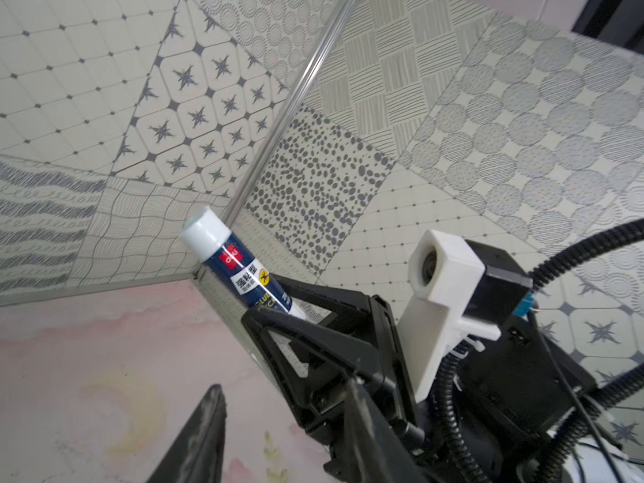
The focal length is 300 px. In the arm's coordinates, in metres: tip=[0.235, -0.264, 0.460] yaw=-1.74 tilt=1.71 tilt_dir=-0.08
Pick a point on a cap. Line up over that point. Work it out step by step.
Cap: pixel (204, 234)
Spot straight below the gripper: below the image
Offset right in the image ~ -0.052 m
Offset up in the image ~ 0.077 m
Image right, in the arm's axes = (cos(yaw), sin(yaw)) = (cos(-1.74), sin(-1.74)) = (-0.168, -0.986)
Image up, in the arm's axes = (-sin(yaw), cos(yaw)) = (0.986, -0.168)
Move = offset right * image right + offset up * image up = -0.052 * (-0.168, -0.986) + 0.077 * (0.986, -0.168) = (0.085, 0.038) m
Goal = tip + move = (0.235, -0.264) + (0.085, 0.038) = (0.320, -0.226) m
Length of the move = sqrt(0.085**2 + 0.038**2) = 0.093 m
Lined up to begin with (within 0.02 m)? 0.093 >= 0.02, so no
